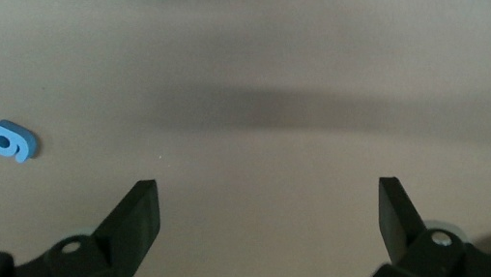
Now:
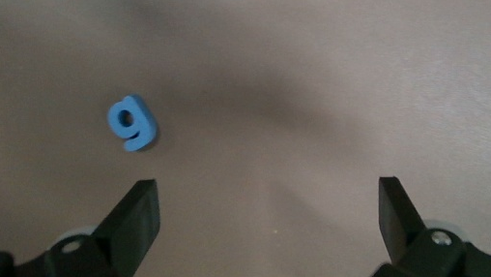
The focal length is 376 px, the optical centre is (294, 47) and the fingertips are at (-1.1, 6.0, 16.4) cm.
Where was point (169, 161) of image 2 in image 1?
[64, 157]
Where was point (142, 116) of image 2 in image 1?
[14, 134]
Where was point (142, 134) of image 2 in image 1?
[21, 146]
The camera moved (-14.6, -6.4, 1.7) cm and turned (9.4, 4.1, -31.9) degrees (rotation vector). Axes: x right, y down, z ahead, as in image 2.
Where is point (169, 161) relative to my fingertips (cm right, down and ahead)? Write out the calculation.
Same point in image 1: (64, 157)
Lens distortion: small
Corrected for the turn = (64, 157) rotated by (-9.4, -4.1, 31.9) degrees = (-26, 70)
Disparity in x = -26 - 169 = -195 px
Pixels from centre = -26 - 294 = -320 px
Depth = (focal length * move right - pixels from centre * move ahead) / disparity = (376 * (-14.6) - (-320) * 1.7) / (-195) = (-5489.6 - (-544)) / (-195) = -4945.6 / (-195) = 25.4 cm
Right of the camera = (x - centre x) * depth / focal length = (169 - 294) * 25.4 / 376 = -8.4 cm
Down from the camera = (y - centre y) * depth / focal length = (161 - 47) * 25.4 / 376 = 7.7 cm
From the fingertips = (right, down, depth) - fingertips = (-8.4, 7.7, 25.4) - (-1.1, 6.0, 16.4) = (-7.3, 1.7, 9.0) cm
Between the fingers? no
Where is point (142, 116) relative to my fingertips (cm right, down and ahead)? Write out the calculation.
Same point in image 1: (14, 134)
Lens distortion: small
Corrected for the turn = (14, 134) rotated by (-9.4, -4.1, 31.9) degrees = (-56, 20)
Disparity in x = -56 - 142 = -198 px
Pixels from centre = -56 - 294 = -350 px
Depth = (focal length * move right - pixels from centre * move ahead) / disparity = (376 * (-14.6) - (-350) * 1.7) / (-198) = (-5489.6 - (-595)) / (-198) = -4894.6 / (-198) = 24.7 cm
Right of the camera = (x - centre x) * depth / focal length = (142 - 294) * 24.7 / 376 = -10.0 cm
Down from the camera = (y - centre y) * depth / focal length = (116 - 47) * 24.7 / 376 = 4.5 cm
From the fingertips = (right, down, depth) - fingertips = (-10.0, 4.5, 24.7) - (-1.1, 6.0, 16.4) = (-8.9, -1.5, 8.3) cm
Between the fingers? no
